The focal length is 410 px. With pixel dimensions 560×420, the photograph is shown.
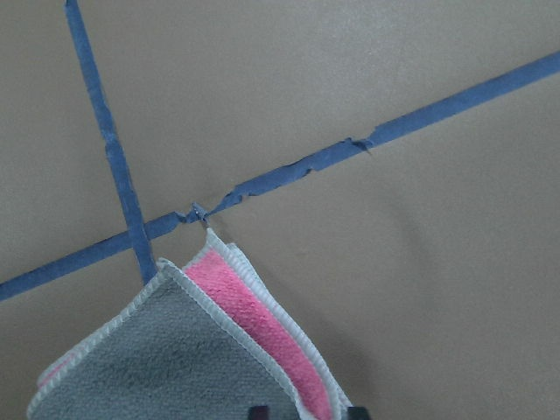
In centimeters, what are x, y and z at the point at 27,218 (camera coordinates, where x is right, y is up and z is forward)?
(-14.9, -0.3, 24.0)

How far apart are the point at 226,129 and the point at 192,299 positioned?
0.095m

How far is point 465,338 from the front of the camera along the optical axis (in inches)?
7.40

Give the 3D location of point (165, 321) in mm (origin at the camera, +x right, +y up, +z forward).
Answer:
(-57, -54, 202)

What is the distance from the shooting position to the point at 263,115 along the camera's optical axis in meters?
0.227

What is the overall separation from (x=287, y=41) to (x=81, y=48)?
5.19 inches

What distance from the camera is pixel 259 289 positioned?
0.203 meters

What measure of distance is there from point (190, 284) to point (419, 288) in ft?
0.367

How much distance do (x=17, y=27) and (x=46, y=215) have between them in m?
0.134

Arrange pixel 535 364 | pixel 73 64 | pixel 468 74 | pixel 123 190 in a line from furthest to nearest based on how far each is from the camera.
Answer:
1. pixel 73 64
2. pixel 123 190
3. pixel 468 74
4. pixel 535 364

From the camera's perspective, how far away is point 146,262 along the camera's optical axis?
221 millimetres

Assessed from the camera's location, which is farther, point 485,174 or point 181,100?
point 181,100

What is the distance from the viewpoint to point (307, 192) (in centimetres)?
21.4

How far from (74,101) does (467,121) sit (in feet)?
0.744

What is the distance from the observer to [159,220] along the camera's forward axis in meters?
0.225

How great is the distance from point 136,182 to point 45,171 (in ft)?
0.200

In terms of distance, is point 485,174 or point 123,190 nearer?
point 485,174

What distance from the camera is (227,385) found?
19.3cm

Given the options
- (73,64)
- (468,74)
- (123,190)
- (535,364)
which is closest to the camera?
(535,364)

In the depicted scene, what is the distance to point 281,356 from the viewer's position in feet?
0.622

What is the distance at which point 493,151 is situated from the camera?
7.94 inches

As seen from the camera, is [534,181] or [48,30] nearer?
[534,181]

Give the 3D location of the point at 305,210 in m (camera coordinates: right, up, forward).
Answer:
(0.013, 0.001, 0.212)
